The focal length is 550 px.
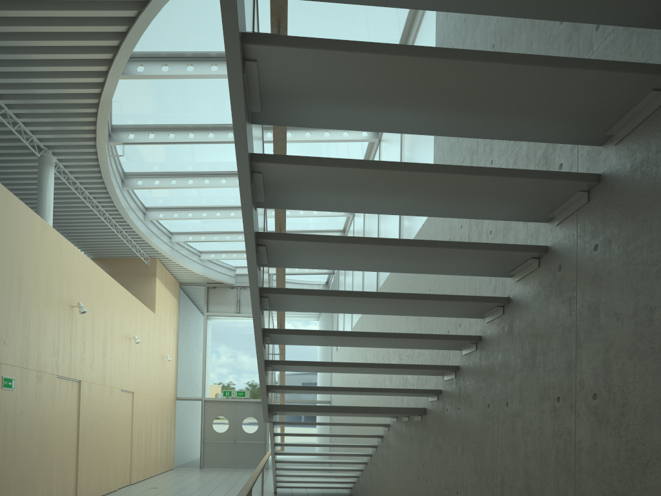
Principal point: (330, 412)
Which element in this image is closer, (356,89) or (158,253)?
(356,89)

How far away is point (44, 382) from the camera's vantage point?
7613mm

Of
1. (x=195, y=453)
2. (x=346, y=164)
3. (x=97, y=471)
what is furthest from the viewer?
(x=195, y=453)

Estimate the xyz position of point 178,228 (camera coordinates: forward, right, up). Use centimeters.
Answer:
(1315, -365, 439)

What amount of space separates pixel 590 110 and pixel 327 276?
15416 mm

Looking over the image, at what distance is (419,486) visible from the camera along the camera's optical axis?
17.9 feet

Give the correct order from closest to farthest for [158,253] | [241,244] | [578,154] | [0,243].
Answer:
[578,154] → [0,243] → [158,253] → [241,244]

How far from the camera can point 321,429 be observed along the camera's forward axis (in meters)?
17.1

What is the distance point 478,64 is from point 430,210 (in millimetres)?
879

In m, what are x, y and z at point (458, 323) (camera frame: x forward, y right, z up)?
(4.34, 1.01, 0.70)

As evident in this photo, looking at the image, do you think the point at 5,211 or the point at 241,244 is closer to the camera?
the point at 5,211

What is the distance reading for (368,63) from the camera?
6.16 ft

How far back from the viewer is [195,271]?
1510 cm

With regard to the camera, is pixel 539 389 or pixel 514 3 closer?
pixel 514 3

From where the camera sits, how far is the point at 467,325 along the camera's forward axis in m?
4.13

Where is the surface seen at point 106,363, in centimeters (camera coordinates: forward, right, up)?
(1016, -416, 89)

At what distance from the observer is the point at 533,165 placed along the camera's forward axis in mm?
3055

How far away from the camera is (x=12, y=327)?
6690 mm

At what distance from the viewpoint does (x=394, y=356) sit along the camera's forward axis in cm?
696

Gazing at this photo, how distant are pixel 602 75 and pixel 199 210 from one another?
11.1m

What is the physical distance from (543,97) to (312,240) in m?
1.19

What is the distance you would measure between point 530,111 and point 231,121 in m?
7.34

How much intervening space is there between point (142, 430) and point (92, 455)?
3339 mm
